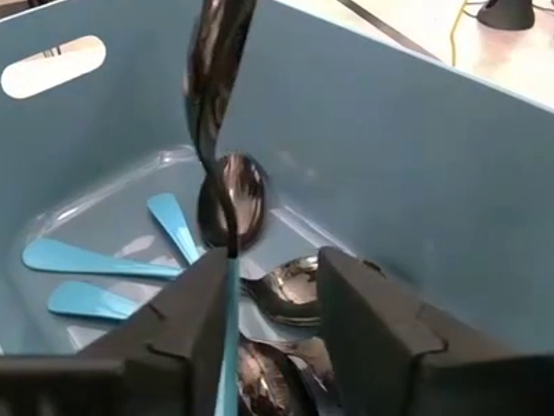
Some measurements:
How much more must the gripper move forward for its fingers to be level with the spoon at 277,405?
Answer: 0.056 metres.
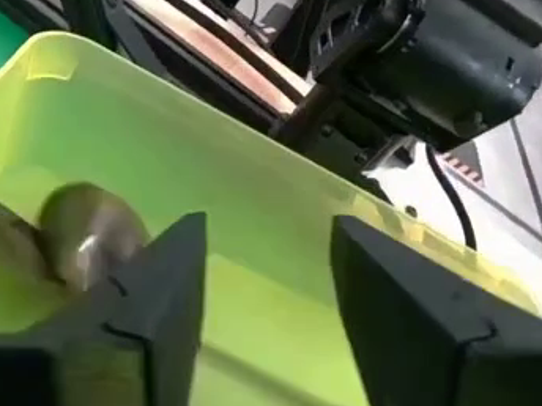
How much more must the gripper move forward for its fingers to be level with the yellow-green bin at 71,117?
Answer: 0.113 metres.
